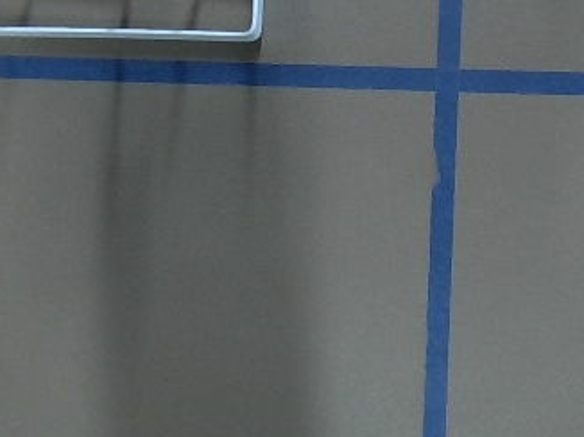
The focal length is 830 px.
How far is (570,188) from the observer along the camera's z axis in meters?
0.340

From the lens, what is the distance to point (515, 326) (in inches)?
13.63

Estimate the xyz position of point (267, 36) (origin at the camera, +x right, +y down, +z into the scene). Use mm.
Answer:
(-10, -77, 352)

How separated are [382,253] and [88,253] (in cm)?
12.6

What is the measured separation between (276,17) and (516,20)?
102 mm

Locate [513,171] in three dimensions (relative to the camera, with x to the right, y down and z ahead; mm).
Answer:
(93, -20, 342)

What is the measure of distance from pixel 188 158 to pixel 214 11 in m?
0.063

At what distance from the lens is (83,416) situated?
14.66 inches

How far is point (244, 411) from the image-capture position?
363 millimetres

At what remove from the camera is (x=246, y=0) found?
0.350 meters

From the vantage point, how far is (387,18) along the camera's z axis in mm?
344

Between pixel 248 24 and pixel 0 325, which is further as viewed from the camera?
pixel 0 325

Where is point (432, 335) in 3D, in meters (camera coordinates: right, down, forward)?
(0.060, 0.050, 0.351)

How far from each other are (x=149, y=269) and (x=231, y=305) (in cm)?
3.8

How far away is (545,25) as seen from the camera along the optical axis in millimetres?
337

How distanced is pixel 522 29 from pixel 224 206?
14.7 centimetres

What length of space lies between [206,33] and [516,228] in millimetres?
153

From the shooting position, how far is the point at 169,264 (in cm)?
36.4

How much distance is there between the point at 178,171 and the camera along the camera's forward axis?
0.361 m
